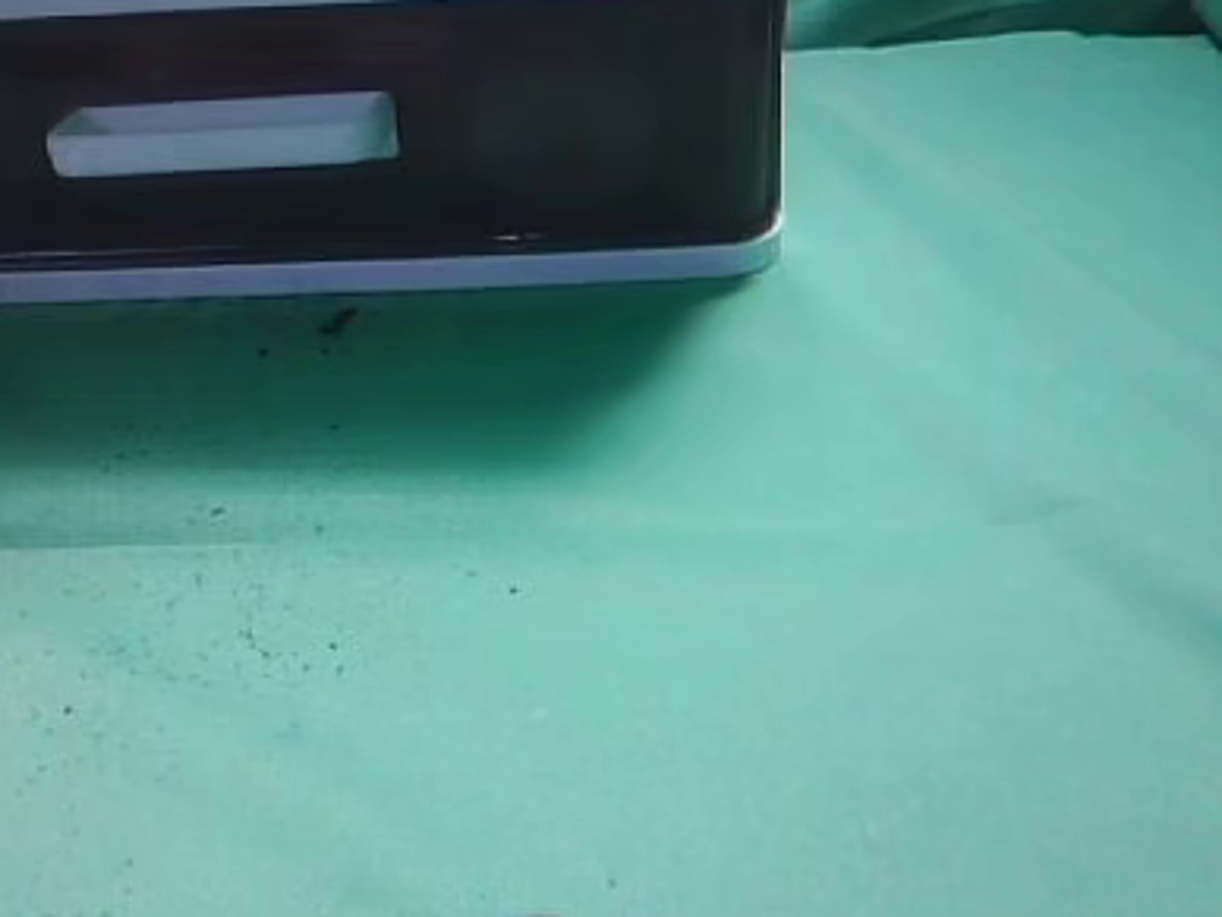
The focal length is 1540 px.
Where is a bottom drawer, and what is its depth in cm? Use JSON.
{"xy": [596, 137], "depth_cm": 46.6}
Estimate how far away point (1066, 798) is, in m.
0.304
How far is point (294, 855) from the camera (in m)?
0.311
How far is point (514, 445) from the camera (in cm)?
42.3
